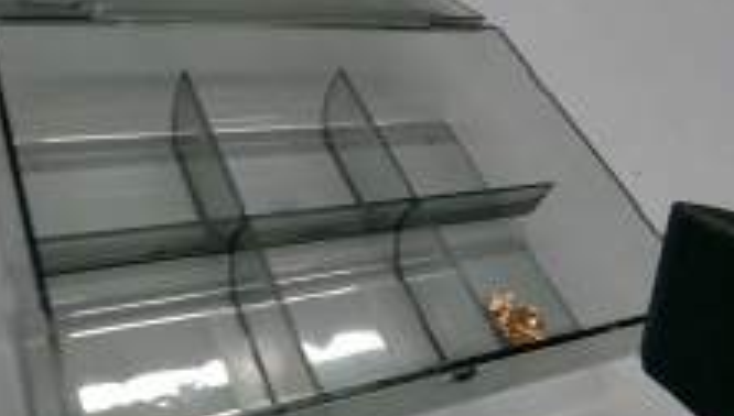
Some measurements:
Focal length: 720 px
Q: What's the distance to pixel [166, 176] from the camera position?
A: Approximately 22.1 centimetres.
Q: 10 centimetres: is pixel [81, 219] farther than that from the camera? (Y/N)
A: Y.
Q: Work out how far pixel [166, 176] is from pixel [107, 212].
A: Approximately 2.5 centimetres.
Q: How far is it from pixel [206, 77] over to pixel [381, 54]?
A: Approximately 6.9 centimetres.
